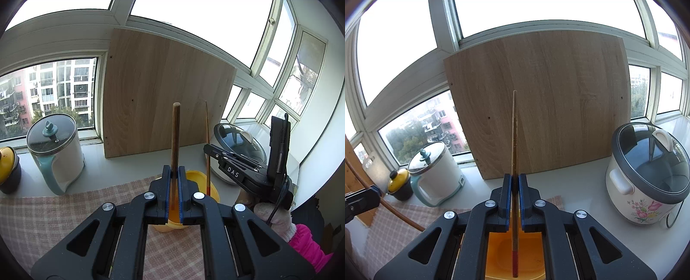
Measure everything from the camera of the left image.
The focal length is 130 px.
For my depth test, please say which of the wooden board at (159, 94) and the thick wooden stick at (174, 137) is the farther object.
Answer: the wooden board
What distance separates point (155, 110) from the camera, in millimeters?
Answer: approx. 432 mm
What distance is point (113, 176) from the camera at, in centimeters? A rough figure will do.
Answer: approx. 38 cm
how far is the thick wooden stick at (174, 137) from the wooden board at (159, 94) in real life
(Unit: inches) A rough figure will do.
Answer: approx. 13 in
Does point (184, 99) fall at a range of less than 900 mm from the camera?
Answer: yes
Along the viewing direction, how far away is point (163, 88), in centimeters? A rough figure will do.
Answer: approx. 40 cm
